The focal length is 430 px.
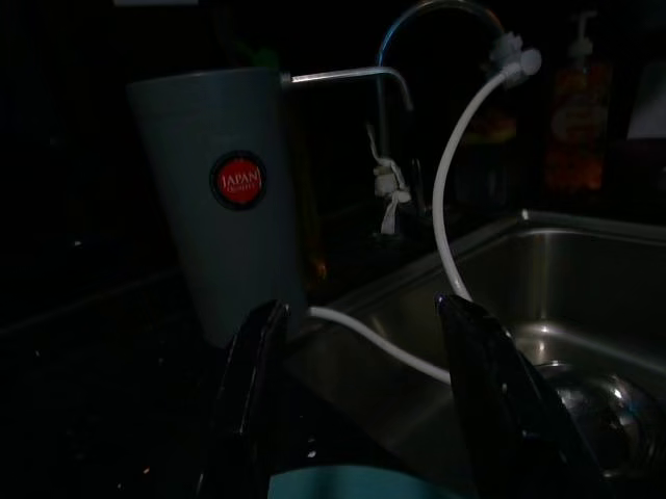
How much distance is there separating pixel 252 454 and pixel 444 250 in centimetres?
36.9

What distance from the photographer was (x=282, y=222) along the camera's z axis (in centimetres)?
38.1

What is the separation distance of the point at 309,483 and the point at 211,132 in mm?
253

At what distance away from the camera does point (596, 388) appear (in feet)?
1.655

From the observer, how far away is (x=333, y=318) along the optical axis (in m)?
0.470

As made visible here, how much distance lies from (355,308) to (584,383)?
298mm

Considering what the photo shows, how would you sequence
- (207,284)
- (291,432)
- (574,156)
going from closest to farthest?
(291,432)
(207,284)
(574,156)

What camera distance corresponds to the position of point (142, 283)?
45.0 centimetres

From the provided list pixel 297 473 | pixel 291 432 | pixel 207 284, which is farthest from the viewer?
pixel 207 284

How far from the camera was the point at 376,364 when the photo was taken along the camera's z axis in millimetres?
505

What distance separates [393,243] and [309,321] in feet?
0.624

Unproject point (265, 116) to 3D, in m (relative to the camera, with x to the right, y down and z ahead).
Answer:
(-0.058, -0.108, 0.348)

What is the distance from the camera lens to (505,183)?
2.312 feet

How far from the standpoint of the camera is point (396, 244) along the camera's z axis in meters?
0.599

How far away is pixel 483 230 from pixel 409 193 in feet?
0.546

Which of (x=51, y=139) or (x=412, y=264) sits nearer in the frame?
(x=51, y=139)

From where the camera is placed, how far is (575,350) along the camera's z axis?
640mm

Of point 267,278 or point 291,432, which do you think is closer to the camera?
point 291,432

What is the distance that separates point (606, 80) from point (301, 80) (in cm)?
54.8

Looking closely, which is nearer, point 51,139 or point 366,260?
point 51,139

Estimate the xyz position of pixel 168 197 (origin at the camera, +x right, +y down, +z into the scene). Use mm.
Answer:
(-141, -42, 353)

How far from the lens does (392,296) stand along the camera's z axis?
1.747 ft

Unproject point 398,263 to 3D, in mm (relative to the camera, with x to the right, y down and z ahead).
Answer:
(83, 22, 567)
